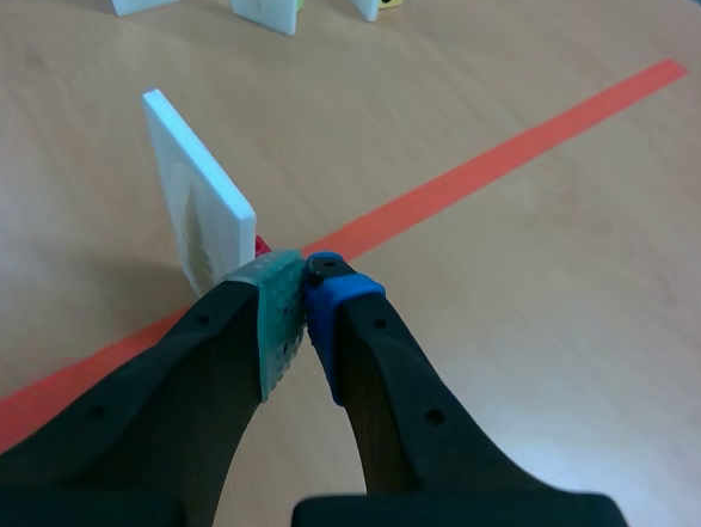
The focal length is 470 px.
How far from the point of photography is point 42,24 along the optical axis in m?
0.317

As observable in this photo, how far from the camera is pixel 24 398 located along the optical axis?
0.204 metres

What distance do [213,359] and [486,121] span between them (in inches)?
11.33

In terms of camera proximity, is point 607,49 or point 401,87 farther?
point 607,49

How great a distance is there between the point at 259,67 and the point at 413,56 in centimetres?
11.3

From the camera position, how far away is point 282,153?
284 millimetres

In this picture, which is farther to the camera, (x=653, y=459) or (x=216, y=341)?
(x=653, y=459)

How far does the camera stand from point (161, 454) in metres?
0.066

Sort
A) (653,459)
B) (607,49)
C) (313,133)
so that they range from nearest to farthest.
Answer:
(653,459)
(313,133)
(607,49)

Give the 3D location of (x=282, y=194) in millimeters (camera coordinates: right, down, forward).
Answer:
(-39, -40, 271)

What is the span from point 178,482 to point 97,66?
317mm

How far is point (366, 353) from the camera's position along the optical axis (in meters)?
0.081

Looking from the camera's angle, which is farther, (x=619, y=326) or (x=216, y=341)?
(x=619, y=326)

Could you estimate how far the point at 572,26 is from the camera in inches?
15.01

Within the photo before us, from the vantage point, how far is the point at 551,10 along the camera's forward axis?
1.279 ft

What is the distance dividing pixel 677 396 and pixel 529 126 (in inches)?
7.38

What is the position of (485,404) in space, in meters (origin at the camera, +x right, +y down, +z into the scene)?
(0.065, 0.068, 0.225)

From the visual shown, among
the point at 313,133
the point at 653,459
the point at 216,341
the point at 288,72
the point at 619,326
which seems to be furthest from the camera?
the point at 288,72

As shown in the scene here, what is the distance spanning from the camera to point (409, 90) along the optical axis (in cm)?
32.4

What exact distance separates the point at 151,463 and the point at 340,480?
15.6cm

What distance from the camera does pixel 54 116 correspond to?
28.0 centimetres

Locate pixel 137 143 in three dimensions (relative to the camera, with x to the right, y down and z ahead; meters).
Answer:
(-0.127, -0.071, 0.277)
